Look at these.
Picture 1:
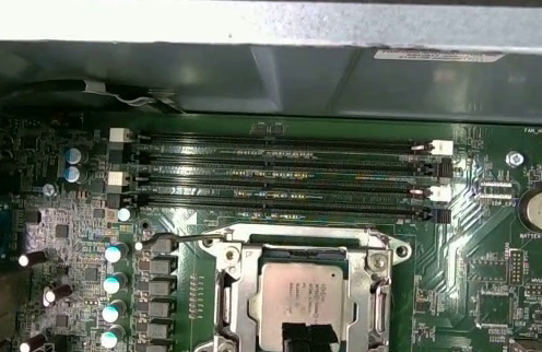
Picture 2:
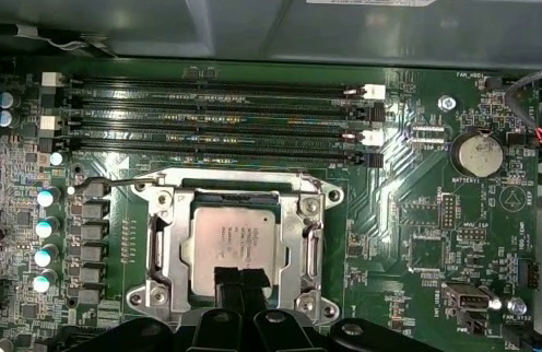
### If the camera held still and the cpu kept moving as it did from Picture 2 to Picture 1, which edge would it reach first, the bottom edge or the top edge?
the bottom edge

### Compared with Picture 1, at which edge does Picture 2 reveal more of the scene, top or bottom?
bottom

